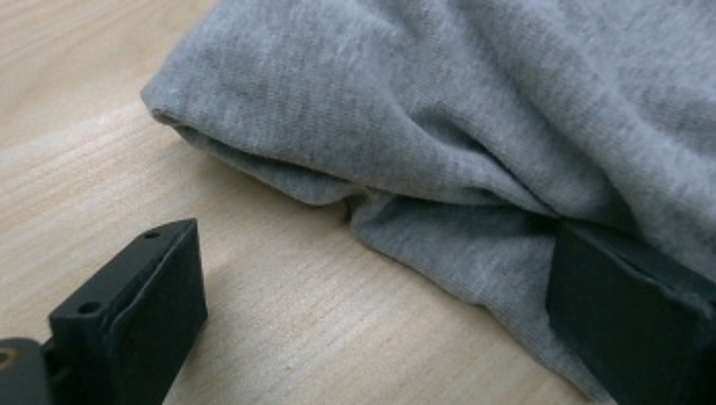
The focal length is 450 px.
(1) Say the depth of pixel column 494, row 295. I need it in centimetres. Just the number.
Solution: 9.1
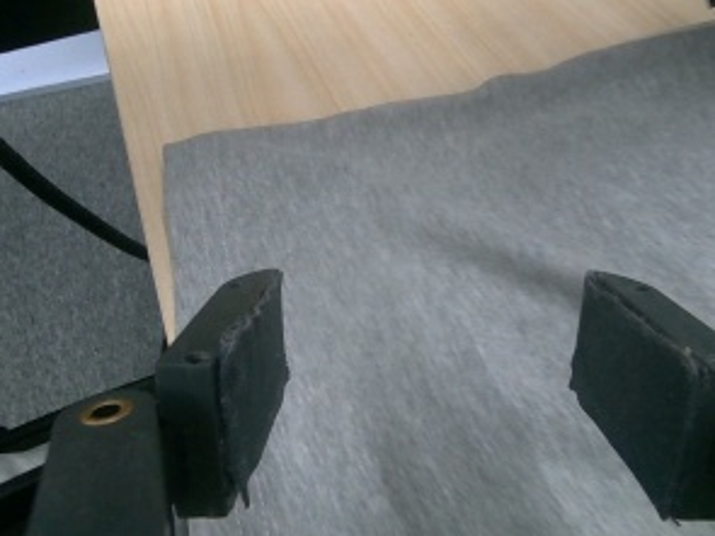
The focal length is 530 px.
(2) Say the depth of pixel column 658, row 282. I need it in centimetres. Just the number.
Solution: 15.0
